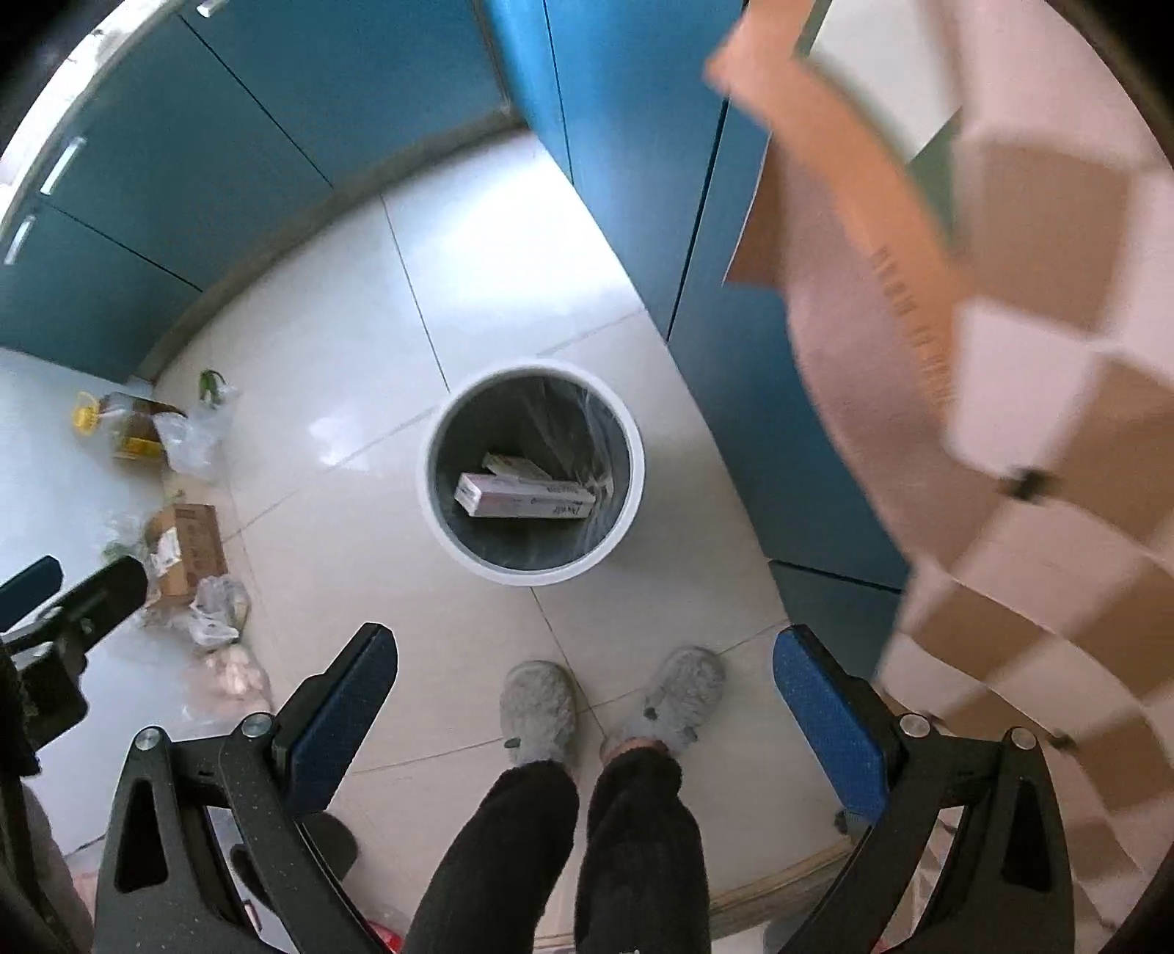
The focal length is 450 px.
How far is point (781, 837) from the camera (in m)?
0.631
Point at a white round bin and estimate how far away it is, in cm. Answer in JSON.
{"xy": [548, 412], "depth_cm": 55.6}
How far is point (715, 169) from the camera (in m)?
0.248
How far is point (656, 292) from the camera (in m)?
0.552
